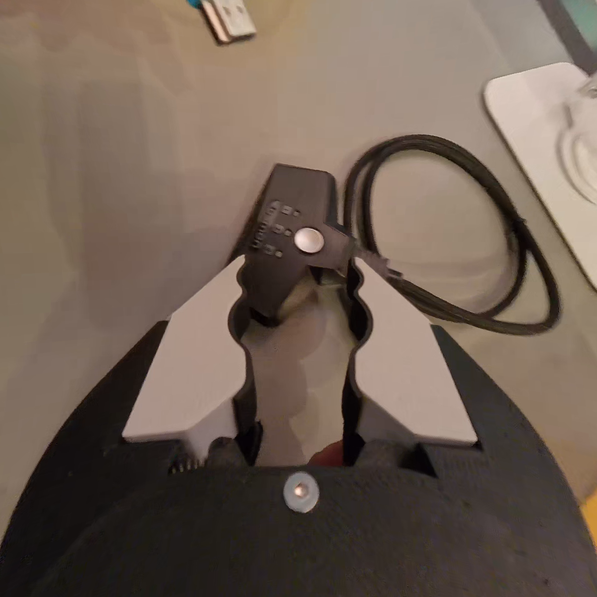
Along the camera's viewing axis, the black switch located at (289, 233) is 15.8 cm out.
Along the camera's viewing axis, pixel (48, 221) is 15.0 cm out.
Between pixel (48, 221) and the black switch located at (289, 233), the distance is 12.3 cm.
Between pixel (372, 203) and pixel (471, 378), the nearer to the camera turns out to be pixel (471, 378).
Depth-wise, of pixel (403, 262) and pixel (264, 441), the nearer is pixel (264, 441).
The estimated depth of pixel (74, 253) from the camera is 15.1 cm.
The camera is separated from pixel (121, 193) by 16.2 cm.
